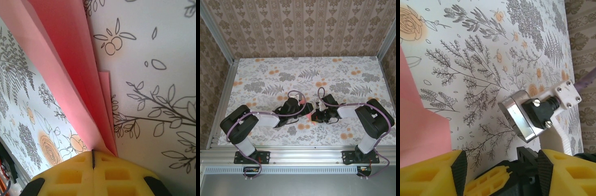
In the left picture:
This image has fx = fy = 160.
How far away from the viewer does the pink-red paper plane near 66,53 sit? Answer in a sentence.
Looking through the camera, the pink-red paper plane near 66,53 is about 7.2 centimetres away.
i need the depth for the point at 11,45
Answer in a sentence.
Relative to the camera, the point at 11,45 sits at a depth of 13.3 centimetres.
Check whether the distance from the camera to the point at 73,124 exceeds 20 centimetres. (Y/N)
N
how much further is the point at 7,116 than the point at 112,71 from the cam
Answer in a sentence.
From the viewpoint, the point at 7,116 is farther than the point at 112,71 by approximately 16.2 centimetres.
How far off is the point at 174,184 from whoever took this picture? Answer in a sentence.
The estimated depth of the point at 174,184 from the camera is 6.2 centimetres.
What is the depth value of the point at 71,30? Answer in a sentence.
Relative to the camera, the point at 71,30 sits at a depth of 6.7 centimetres.
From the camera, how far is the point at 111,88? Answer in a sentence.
The point at 111,88 has a depth from the camera of 6.9 centimetres.
